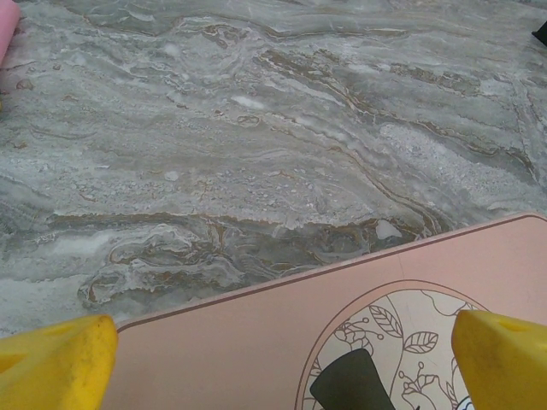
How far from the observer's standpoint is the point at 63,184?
0.250 meters

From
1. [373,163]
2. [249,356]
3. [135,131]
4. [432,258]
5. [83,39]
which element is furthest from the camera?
[83,39]

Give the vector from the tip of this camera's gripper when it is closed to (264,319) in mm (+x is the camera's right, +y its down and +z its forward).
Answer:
(-7, 11, 42)

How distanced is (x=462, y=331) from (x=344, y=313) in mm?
58

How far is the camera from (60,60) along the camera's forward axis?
0.323 meters

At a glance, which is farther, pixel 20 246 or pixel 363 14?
pixel 363 14

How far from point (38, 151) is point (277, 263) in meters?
0.209

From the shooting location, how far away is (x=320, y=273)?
0.150 meters

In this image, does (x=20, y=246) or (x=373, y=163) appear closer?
(x=20, y=246)

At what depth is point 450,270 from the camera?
0.161 meters

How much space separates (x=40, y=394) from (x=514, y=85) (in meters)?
0.544

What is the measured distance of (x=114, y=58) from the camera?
338mm

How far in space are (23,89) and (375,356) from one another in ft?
1.156

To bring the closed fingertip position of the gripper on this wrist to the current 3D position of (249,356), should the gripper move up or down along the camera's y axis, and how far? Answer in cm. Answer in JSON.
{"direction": "down", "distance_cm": 2.2}

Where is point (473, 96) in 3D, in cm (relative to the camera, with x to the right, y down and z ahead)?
(23.8, -13.2, 40.2)

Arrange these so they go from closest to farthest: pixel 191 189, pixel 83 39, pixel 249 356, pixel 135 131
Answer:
pixel 249 356, pixel 191 189, pixel 135 131, pixel 83 39

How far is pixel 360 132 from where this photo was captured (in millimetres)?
334

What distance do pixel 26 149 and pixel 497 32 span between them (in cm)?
63.1

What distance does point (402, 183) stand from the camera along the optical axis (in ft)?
1.003

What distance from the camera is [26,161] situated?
25.6 centimetres

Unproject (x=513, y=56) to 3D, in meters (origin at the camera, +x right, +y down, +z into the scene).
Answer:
(0.337, -0.213, 0.475)

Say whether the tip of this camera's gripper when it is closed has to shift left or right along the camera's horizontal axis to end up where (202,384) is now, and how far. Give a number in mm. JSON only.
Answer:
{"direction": "left", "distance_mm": 28}

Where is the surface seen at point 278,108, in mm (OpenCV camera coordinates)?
(0, -97, 335)

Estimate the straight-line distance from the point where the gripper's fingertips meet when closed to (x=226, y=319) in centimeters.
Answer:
4.6

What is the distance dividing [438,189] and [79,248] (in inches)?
11.75

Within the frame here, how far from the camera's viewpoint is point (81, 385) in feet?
0.261

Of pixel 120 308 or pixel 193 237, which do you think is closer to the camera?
pixel 120 308
